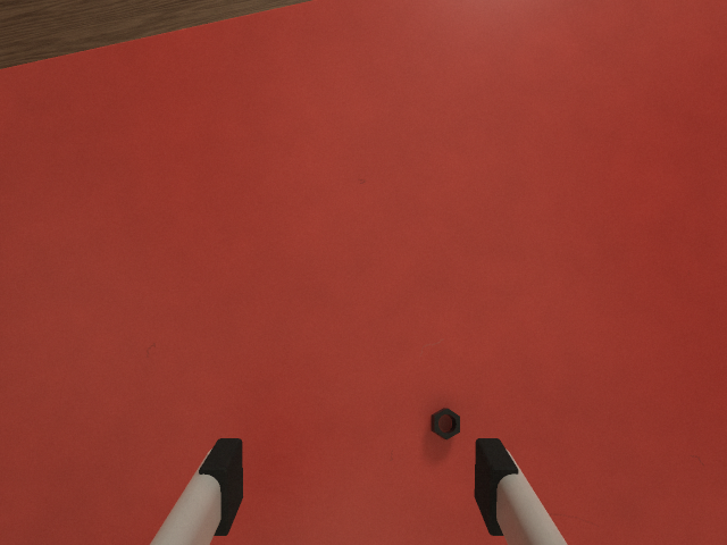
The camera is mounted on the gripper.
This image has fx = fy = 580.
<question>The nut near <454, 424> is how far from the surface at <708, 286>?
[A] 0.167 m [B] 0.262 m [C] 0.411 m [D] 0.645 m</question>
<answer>[A]</answer>
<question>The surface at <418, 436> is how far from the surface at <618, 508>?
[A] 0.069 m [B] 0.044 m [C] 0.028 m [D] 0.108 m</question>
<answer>[D]</answer>
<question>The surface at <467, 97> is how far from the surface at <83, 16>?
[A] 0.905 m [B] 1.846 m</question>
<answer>[A]</answer>
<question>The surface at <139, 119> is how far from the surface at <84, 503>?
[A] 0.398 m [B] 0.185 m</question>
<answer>[B]</answer>
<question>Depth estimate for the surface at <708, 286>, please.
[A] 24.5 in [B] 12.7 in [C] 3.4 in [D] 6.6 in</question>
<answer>[B]</answer>
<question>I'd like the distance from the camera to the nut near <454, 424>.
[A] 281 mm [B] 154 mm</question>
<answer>[A]</answer>
